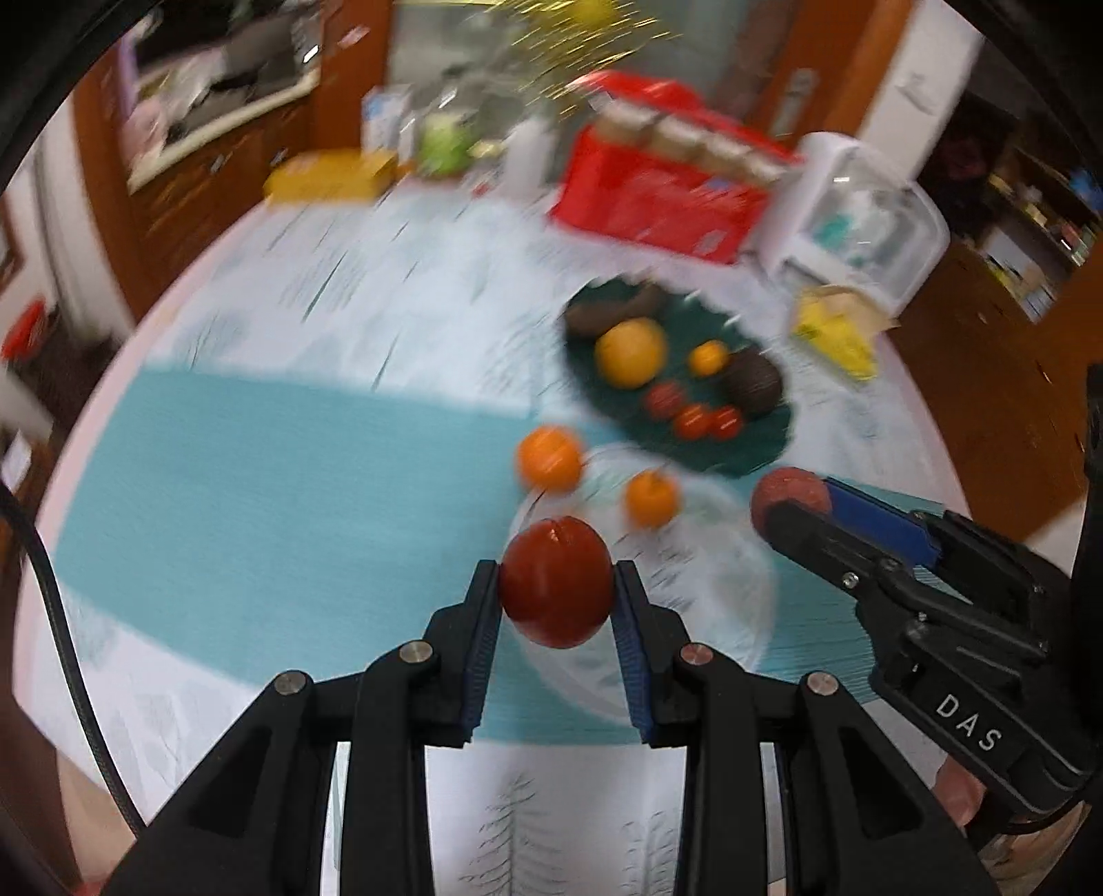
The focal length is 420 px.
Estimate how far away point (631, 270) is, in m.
0.471
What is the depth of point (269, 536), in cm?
22.6
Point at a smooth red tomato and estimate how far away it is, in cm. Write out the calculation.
Pixel: (555, 591)
Endpoints: (499, 587), (613, 579)
Apparent size = √((613 - 499)² + (587 - 579)²) = 114 px
Real size ≈ 3.0 cm
Distance from the camera = focal length × real size / apparent size = 420 × 3.0 / 114 = 11.1 cm
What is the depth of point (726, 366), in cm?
35.8
